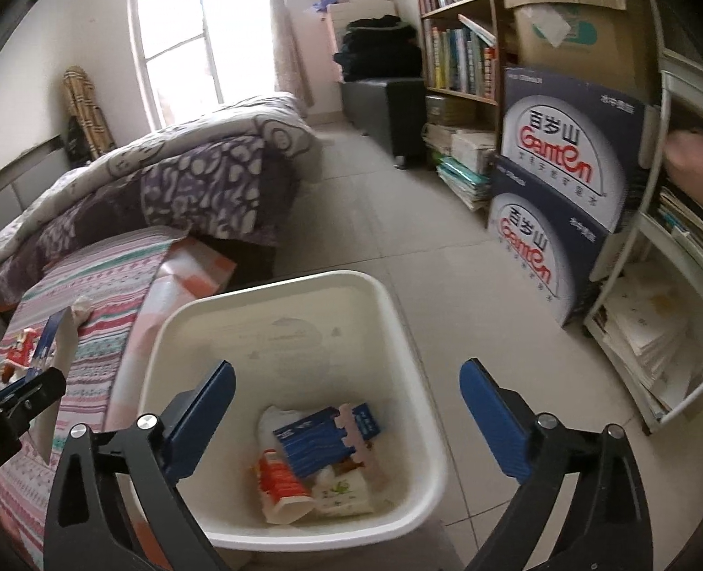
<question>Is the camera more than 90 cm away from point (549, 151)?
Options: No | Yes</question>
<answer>No</answer>
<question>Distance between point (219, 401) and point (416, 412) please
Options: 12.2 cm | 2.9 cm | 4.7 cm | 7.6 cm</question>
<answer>12.2 cm</answer>
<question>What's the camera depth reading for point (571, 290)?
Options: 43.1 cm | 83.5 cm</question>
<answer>43.1 cm</answer>
